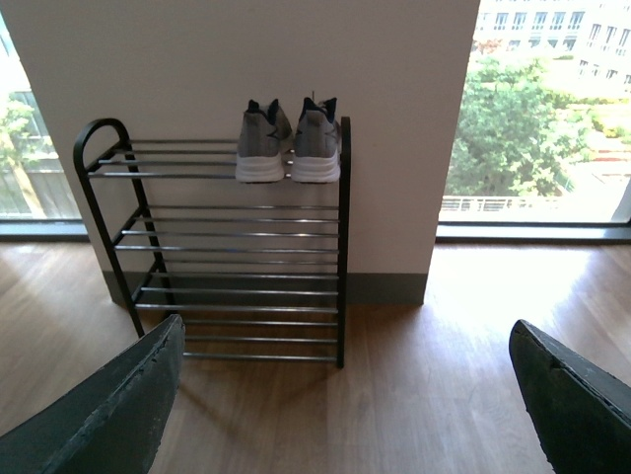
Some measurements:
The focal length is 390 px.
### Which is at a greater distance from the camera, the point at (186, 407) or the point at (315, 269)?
The point at (315, 269)

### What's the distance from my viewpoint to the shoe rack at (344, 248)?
75 cm

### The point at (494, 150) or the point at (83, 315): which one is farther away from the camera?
The point at (494, 150)

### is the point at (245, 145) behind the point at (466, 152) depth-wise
Nope

